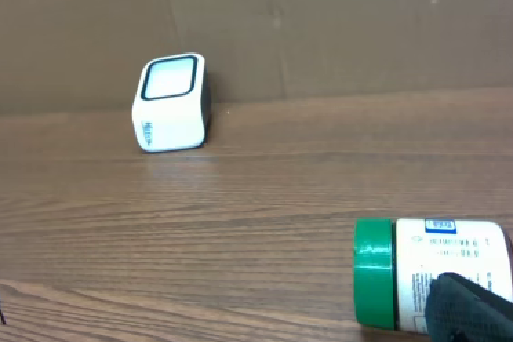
Input: distance gripper fingertips→the jar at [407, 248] (inches)? Return JSON.
Output: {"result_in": 7.9}
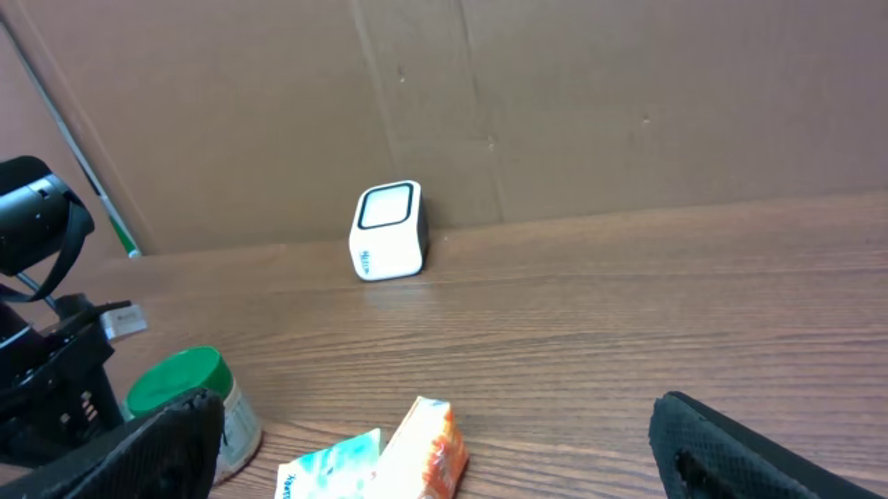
Input: distance gripper fingertips→the teal packet (inches)? Return JSON.
Output: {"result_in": 8.9}
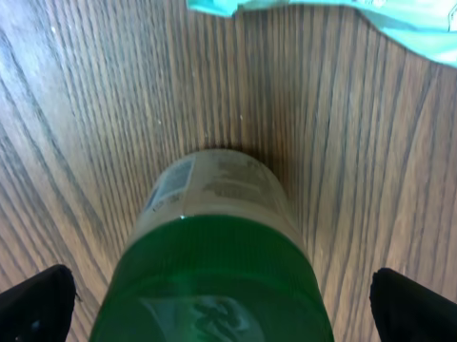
Input: distance gripper fingertips→the small packet (inches)? Return JSON.
Output: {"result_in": 5.3}
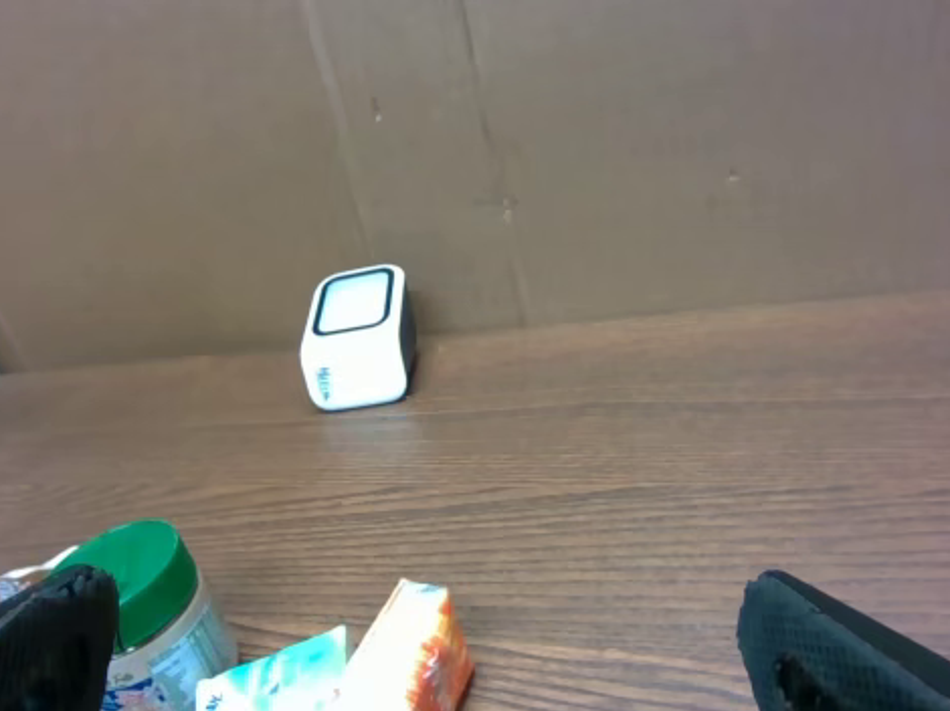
Input: distance gripper fingertips→the teal packet (inches)? Return JSON.
Output: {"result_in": 8.6}
